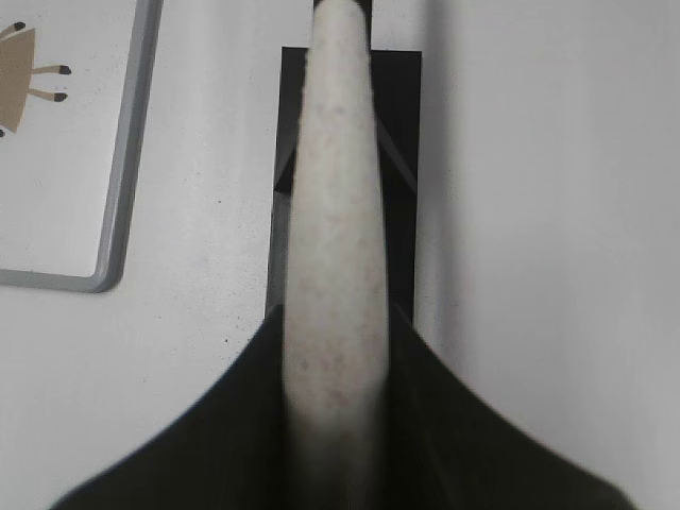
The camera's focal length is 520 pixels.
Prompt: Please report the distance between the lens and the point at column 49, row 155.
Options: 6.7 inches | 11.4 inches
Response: 11.4 inches

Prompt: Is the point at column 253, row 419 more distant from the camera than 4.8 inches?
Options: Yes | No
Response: No

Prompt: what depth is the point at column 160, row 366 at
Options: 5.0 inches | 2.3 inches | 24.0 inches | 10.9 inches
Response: 10.9 inches

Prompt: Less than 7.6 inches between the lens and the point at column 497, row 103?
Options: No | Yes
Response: No

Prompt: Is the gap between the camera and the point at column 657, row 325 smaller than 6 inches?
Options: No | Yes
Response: No

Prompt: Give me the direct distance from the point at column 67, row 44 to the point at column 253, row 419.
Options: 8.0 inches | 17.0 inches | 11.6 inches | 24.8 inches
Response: 11.6 inches

